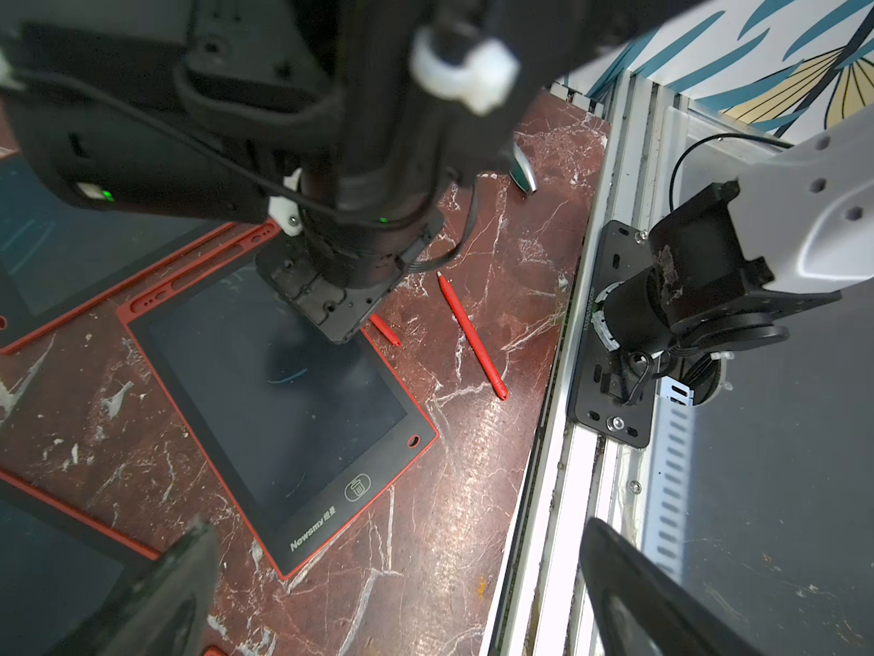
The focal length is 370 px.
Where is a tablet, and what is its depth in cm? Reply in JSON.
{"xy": [309, 427], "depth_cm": 27.8}
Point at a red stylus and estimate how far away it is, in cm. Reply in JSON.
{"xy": [444, 283], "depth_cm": 33.0}
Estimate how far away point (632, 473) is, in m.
0.31
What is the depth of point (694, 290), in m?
0.23
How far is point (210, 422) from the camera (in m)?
0.27
